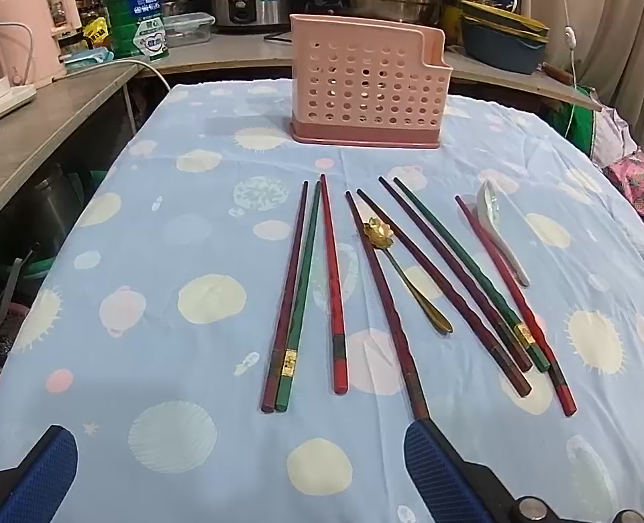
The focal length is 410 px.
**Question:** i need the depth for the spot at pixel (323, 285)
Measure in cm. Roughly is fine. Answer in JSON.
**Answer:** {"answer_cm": 29}

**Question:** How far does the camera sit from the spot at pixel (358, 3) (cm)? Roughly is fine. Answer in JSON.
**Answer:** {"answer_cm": 90}

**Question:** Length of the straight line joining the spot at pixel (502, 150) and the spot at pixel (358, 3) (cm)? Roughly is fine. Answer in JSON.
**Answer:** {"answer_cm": 65}

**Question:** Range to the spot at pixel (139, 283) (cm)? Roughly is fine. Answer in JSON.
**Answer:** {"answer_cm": 28}

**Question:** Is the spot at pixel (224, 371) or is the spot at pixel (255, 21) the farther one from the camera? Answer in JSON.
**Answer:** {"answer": "spot at pixel (255, 21)"}

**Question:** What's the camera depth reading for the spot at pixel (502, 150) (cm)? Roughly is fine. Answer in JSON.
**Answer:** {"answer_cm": 51}

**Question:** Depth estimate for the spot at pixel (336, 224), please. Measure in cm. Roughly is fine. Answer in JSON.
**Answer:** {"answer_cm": 35}

